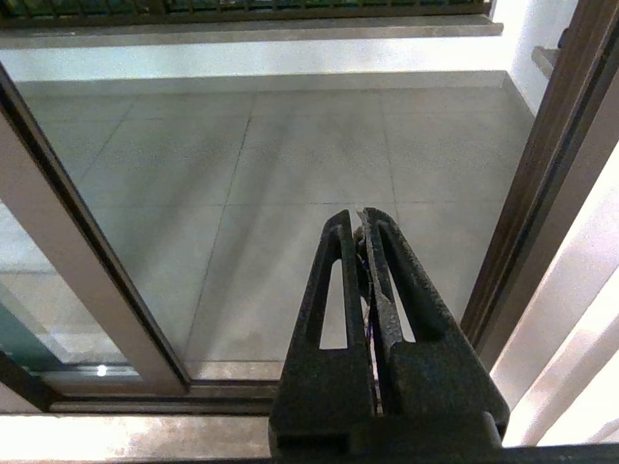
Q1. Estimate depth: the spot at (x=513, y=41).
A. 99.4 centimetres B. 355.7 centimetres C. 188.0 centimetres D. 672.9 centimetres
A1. C

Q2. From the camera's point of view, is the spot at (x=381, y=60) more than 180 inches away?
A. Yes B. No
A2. B

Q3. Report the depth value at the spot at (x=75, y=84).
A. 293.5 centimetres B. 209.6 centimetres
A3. B

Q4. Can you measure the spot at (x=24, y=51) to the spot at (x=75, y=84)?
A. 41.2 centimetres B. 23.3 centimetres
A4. B

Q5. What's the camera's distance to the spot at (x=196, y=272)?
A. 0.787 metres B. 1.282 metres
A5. B

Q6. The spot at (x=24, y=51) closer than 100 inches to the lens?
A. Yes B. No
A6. A

